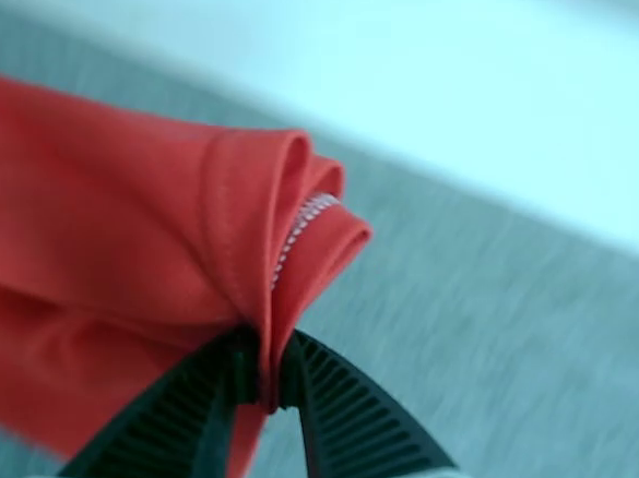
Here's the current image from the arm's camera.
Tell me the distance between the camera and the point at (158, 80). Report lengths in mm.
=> 535
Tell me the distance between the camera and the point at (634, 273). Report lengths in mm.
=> 502
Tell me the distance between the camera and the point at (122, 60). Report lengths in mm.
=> 546
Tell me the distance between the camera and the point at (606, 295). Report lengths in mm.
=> 481
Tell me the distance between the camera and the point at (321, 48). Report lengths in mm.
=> 500
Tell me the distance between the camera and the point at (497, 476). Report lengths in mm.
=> 374
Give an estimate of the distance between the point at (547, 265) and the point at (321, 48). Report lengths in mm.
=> 310
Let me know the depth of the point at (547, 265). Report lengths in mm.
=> 486
